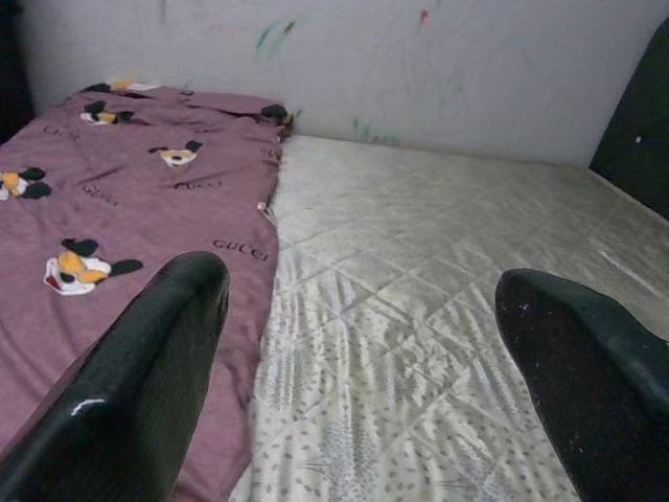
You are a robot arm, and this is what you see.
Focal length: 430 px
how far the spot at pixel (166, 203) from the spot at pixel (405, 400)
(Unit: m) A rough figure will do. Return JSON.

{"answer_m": 0.57}

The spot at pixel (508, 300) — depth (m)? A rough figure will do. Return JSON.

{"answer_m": 0.10}

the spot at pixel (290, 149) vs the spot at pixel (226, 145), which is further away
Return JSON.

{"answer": "spot at pixel (290, 149)"}

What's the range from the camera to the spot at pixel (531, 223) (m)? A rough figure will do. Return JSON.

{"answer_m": 1.04}

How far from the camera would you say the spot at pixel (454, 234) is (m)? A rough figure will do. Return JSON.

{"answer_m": 0.92}

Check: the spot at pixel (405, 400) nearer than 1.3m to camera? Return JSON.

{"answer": true}

